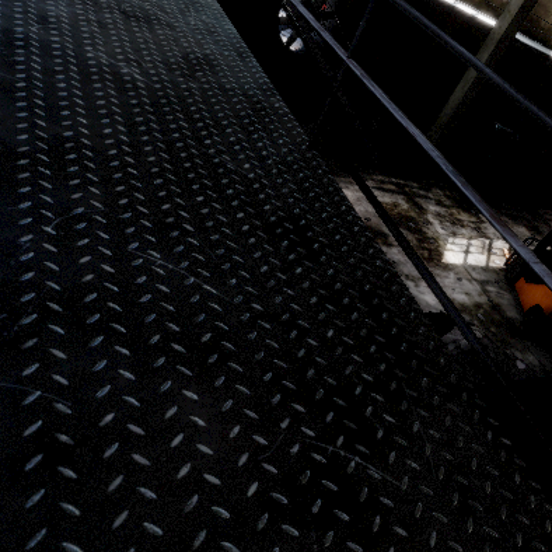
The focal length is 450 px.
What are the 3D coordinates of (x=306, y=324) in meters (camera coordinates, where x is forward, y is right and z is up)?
(1.28, 0.09, -0.14)

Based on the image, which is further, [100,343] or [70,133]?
[70,133]

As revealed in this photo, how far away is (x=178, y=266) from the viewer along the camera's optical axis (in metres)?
1.26

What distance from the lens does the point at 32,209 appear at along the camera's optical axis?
1.23 m

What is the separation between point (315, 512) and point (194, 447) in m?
0.28

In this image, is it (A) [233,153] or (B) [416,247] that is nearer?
(A) [233,153]

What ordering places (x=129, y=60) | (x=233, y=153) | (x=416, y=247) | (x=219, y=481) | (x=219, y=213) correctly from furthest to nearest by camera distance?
(x=416, y=247)
(x=129, y=60)
(x=233, y=153)
(x=219, y=213)
(x=219, y=481)

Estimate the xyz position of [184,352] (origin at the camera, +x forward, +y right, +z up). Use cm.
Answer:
(105, -21, -18)

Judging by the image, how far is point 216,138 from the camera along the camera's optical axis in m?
1.91

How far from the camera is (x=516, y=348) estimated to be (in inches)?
366

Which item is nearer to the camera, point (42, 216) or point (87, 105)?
point (42, 216)

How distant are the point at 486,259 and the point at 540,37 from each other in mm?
10847

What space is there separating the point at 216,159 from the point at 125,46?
0.86 m

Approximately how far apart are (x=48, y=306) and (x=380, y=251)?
3.83 feet

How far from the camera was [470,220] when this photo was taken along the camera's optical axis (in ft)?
44.4

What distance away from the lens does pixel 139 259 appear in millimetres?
1229

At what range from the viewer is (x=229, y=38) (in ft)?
9.60

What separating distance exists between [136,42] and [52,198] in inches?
53.3

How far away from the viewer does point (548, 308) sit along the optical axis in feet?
31.1

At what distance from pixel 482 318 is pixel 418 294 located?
1.64 m

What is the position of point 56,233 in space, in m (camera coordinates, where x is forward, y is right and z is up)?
(1.19, -0.55, 0.10)

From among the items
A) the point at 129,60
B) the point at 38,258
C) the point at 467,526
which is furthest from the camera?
the point at 129,60

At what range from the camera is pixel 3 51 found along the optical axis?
1.78 m
